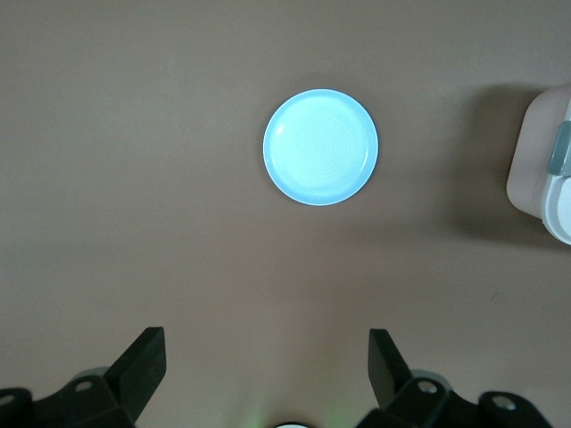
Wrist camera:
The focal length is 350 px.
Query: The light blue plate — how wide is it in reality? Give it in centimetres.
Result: 18.5
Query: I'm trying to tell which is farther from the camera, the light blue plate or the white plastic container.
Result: light blue plate
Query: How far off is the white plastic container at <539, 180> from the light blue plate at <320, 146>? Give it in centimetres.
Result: 31.4
